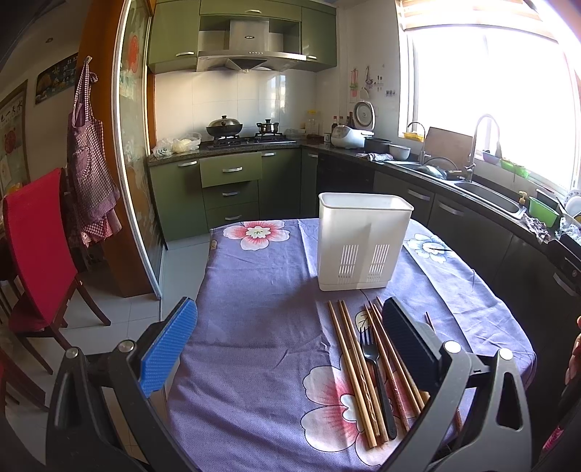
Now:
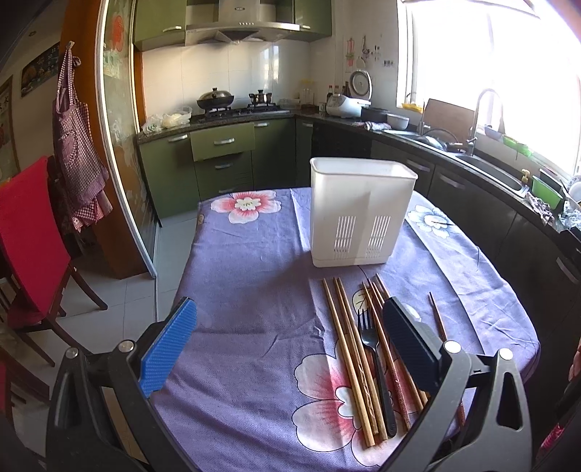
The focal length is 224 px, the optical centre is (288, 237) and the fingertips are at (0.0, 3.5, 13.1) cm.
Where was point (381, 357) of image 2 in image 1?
[381, 368]
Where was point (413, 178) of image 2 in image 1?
[409, 210]
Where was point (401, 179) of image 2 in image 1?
[399, 211]
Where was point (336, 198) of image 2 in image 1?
[341, 229]
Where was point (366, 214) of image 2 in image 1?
[367, 243]
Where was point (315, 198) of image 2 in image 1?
[322, 229]
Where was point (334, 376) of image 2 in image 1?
[339, 385]
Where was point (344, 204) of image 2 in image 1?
[348, 234]
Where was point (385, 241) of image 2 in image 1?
[385, 267]
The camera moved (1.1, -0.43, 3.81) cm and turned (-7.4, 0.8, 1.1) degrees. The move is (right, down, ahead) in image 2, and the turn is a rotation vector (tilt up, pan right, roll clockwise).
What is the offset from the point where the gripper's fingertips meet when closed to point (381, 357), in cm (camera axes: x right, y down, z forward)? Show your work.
Match in image 1: (381, 368)
Lens distortion: too large to triangulate
Depth by eye ≈ 22.5 cm
Right of the camera ≈ 11.2 cm
Down from the camera ≈ 14.4 cm
From the fingertips = (right, down, depth) - fingertips = (11.2, 14.4, 22.5) - (0.0, 3.5, 13.1) = (11.2, 10.9, 9.4) cm
Between the fingers? no
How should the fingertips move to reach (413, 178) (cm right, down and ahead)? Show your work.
Match in image 1: (409, 210)
Lens distortion: too large to triangulate
Depth by eye ≈ 25.5 cm
Right of the camera ≈ 16.5 cm
Down from the camera ≈ -7.8 cm
From the fingertips = (right, down, depth) - fingertips = (16.5, -7.8, 25.5) - (0.0, 3.5, 13.1) = (16.5, -11.3, 12.4) cm
Between the fingers? no
